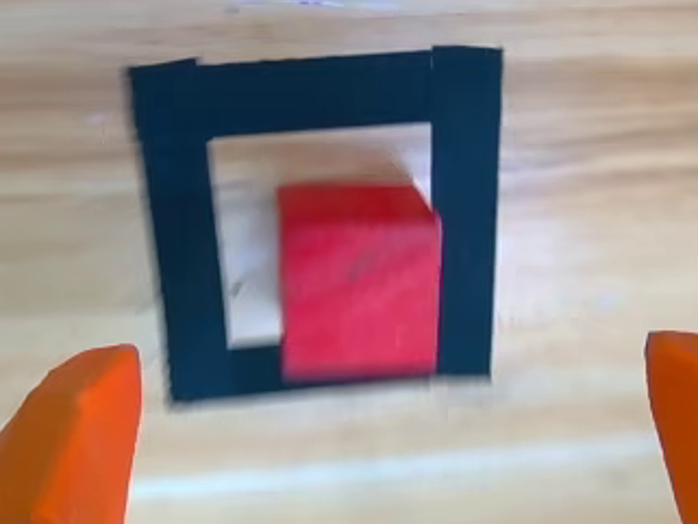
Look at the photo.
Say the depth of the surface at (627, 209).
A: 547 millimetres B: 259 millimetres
B
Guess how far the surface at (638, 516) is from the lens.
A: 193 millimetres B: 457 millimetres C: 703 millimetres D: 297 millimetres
D
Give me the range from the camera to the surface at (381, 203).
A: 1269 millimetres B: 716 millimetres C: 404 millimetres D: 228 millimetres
D
